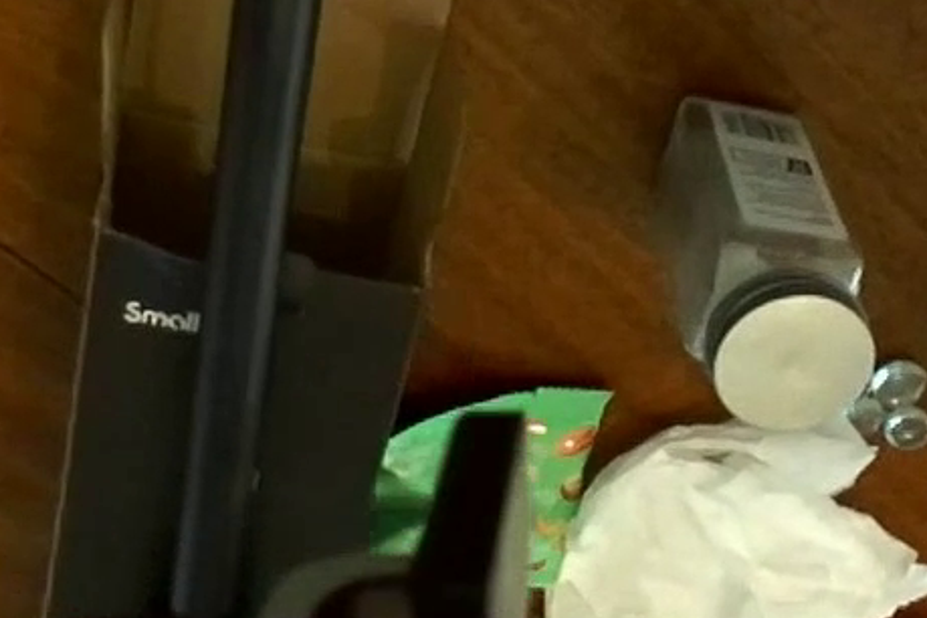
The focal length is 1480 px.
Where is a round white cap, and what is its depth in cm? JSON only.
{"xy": [794, 358], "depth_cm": 37.8}
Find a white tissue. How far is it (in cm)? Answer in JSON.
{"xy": [722, 560], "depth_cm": 53.2}
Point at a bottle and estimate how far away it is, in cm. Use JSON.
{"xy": [758, 241], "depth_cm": 38.7}
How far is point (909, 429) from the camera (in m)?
0.538
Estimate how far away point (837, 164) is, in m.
0.473
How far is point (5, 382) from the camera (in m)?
0.483
